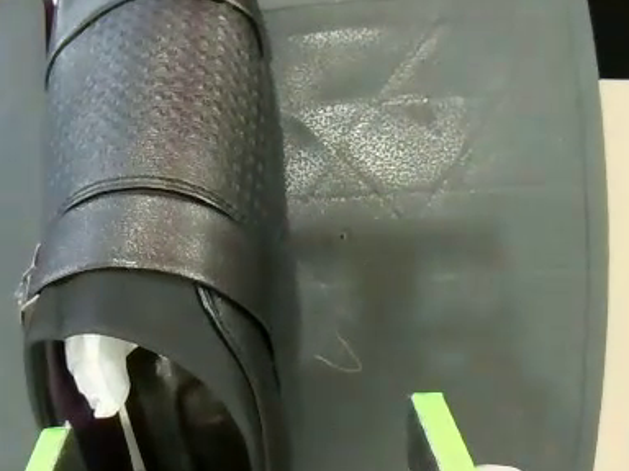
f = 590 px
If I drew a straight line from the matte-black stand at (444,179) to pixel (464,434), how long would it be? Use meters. 0.103 m
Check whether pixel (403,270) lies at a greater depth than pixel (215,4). yes
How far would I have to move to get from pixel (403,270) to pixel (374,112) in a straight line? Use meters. 0.062 m
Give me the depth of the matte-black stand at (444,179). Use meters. 0.224 m
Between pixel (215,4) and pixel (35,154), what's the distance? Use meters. 0.113 m
